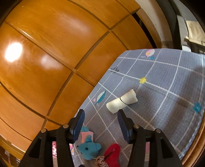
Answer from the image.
| closer to viewer the blue plush at (89, 149) vs point (100, 106) | the blue plush at (89, 149) |
| depth order point (81, 85) vs the white roll at (121, 103) - farther | point (81, 85) |
| farther from camera (point (105, 86) vs point (131, 112)) | point (105, 86) |
| the blue plush at (89, 149) ↔ the white roll at (121, 103) distance | 7.3 in |
| nearest to cam (point (89, 34)|point (107, 53)) | point (89, 34) |
| point (79, 57) depth from viewpoint | 17.0 in |
| true distance point (89, 34) to point (81, 85) | 13.2 in |
